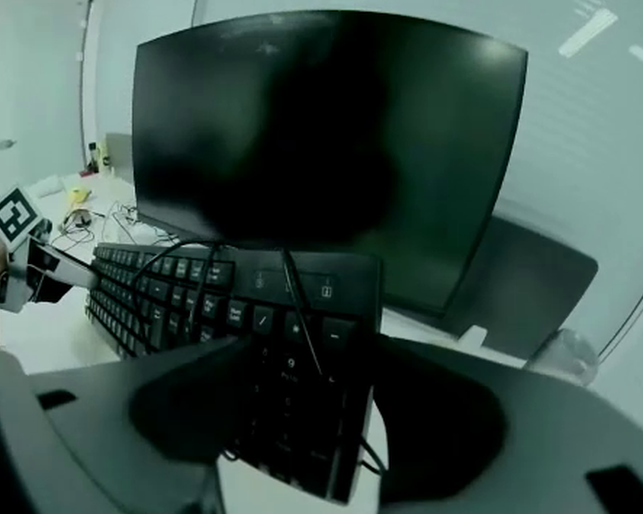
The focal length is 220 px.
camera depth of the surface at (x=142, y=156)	317 mm.
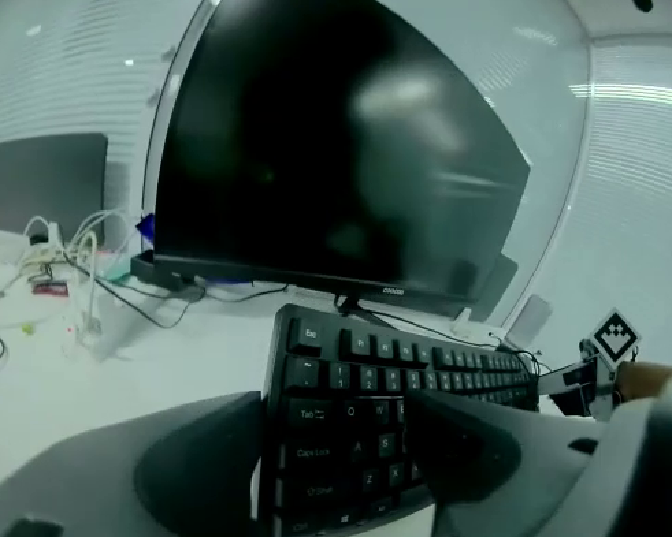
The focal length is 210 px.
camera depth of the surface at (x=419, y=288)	328 mm.
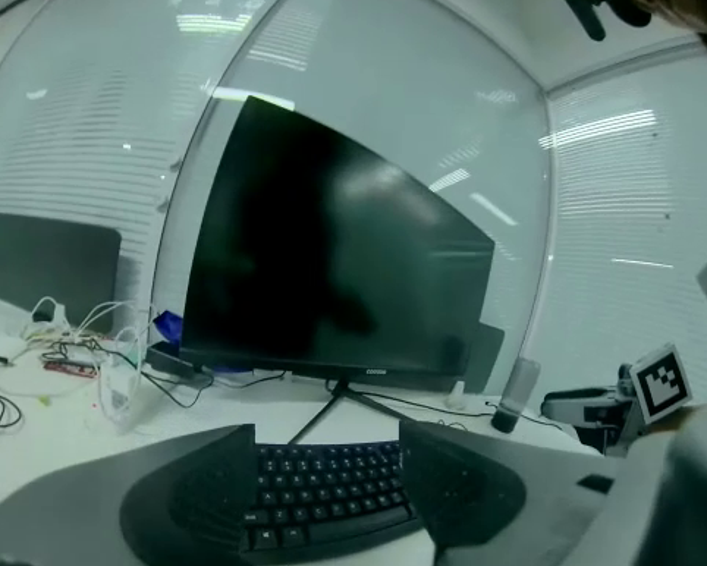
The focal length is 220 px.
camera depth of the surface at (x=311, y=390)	431 mm.
